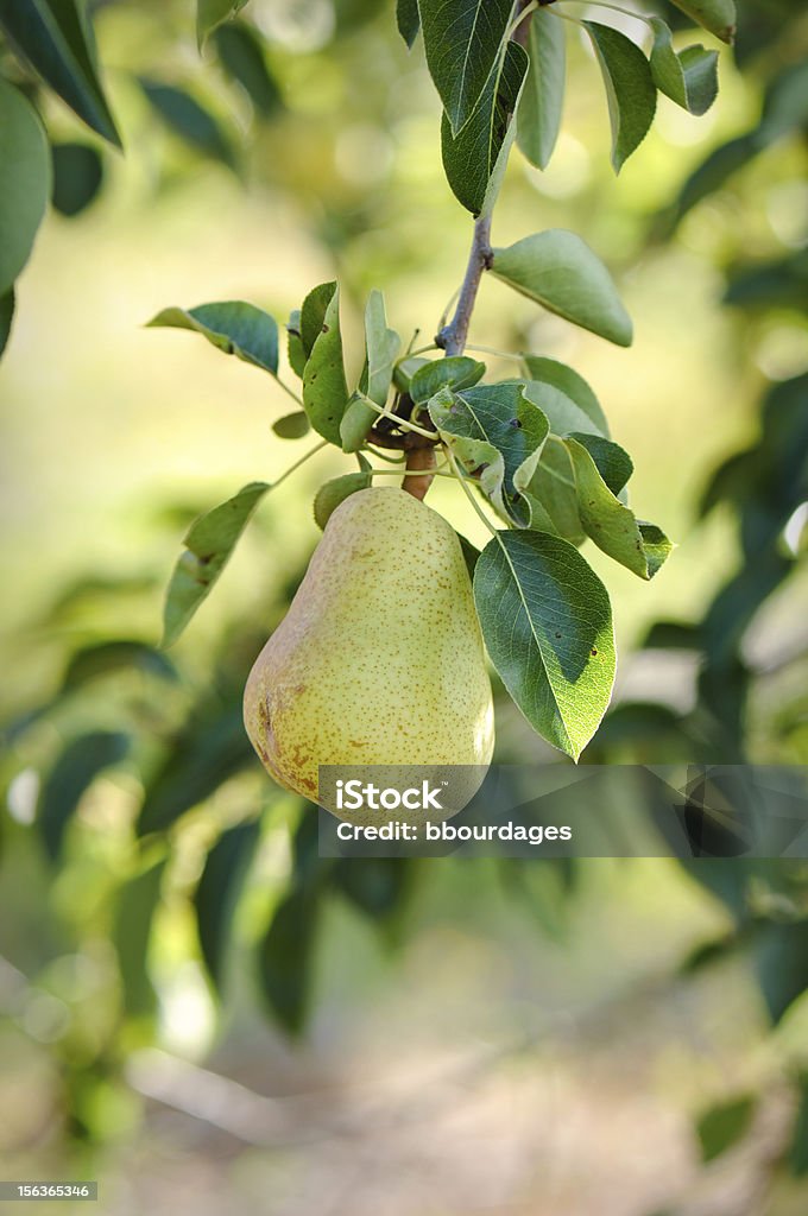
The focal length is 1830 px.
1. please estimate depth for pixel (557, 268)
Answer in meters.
~0.589m
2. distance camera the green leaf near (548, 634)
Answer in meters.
~0.500m
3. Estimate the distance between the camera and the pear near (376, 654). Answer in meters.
~0.529m
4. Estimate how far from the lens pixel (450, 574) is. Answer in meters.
~0.559m
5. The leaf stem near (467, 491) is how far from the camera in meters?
~0.532m
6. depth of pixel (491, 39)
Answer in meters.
~0.498m
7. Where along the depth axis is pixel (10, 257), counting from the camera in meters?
~0.521m
